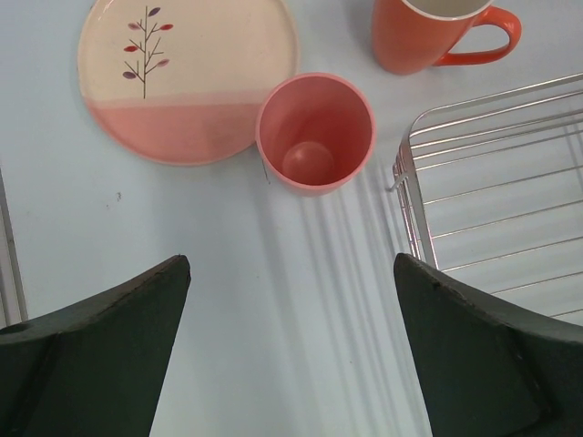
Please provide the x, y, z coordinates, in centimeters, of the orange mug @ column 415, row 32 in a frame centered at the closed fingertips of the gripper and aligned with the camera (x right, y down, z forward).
(9.2, -15.8, 11.2)
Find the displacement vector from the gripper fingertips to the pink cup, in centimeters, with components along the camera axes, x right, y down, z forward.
(2.0, -9.6, 16.5)
